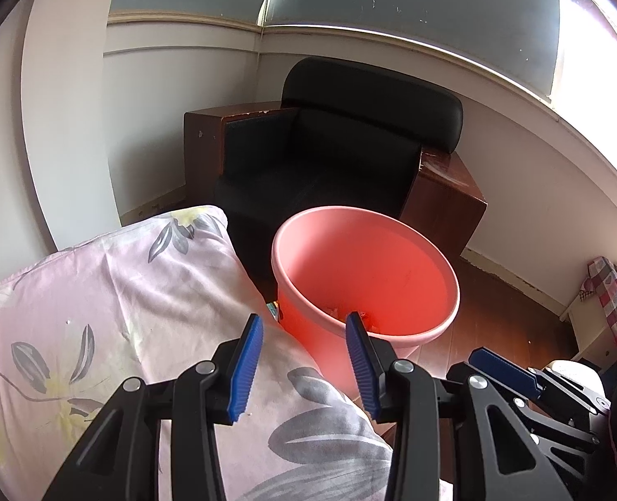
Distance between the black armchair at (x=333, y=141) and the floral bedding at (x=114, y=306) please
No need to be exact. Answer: 96 centimeters
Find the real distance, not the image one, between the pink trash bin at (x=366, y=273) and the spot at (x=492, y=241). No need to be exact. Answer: 116 centimeters
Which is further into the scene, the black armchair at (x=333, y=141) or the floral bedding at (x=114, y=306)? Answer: The black armchair
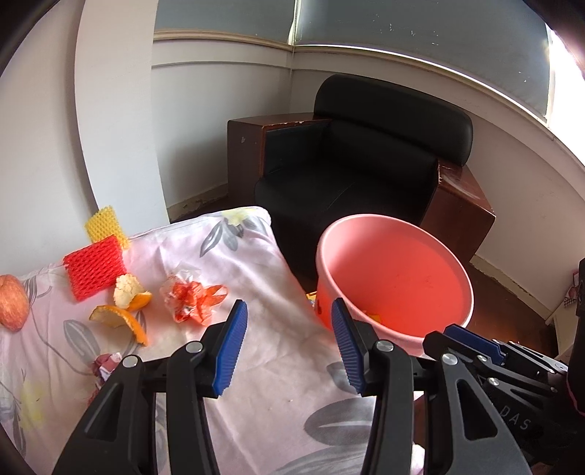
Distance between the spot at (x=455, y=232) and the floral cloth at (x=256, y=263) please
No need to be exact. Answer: 49 centimeters
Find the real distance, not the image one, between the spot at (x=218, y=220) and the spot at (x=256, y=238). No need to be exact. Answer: 6 centimeters
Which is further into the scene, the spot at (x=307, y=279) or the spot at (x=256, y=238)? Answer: The spot at (x=307, y=279)
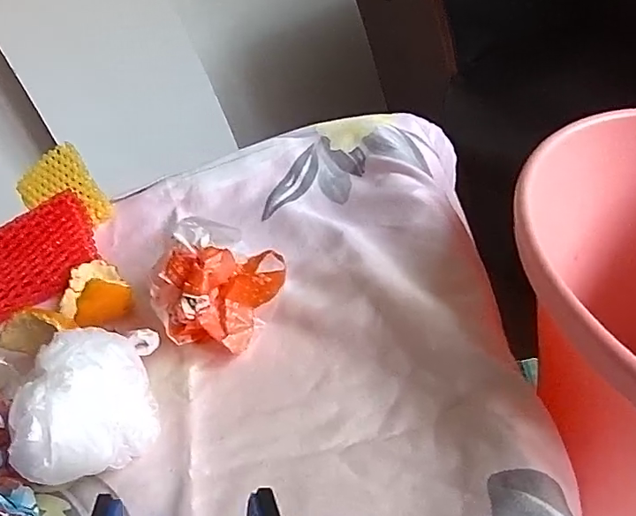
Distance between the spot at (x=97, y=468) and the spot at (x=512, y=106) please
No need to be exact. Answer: 66 centimeters
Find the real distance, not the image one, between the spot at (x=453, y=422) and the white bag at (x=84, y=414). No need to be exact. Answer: 13 centimeters
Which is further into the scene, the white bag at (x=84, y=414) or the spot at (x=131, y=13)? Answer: The spot at (x=131, y=13)
